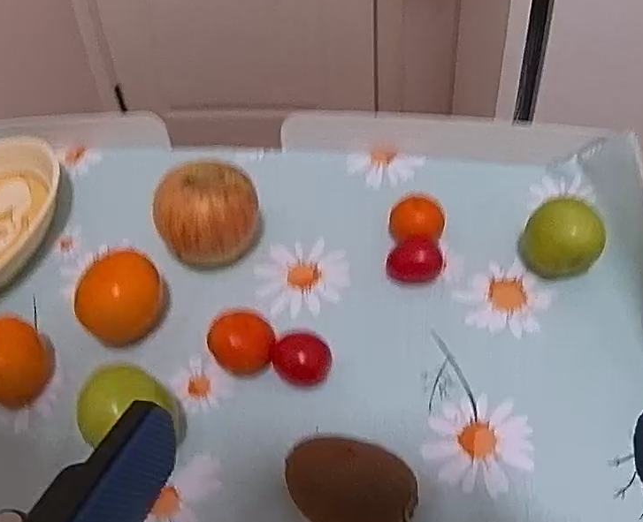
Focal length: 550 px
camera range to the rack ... not in view
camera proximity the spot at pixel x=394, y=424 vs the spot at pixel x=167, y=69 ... the spot at pixel x=394, y=424
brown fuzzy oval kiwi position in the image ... x=353, y=489
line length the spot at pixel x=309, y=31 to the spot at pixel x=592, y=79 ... 96.2cm
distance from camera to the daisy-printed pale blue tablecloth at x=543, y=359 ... 29.7cm
